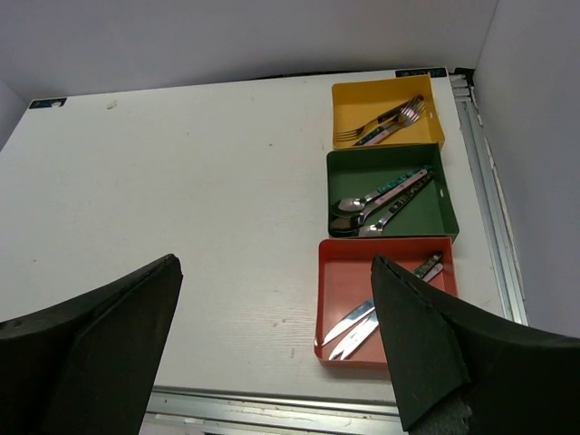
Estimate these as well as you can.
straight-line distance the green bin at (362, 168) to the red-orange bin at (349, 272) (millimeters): 213
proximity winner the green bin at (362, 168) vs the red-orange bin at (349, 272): red-orange bin
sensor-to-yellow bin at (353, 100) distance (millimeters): 769
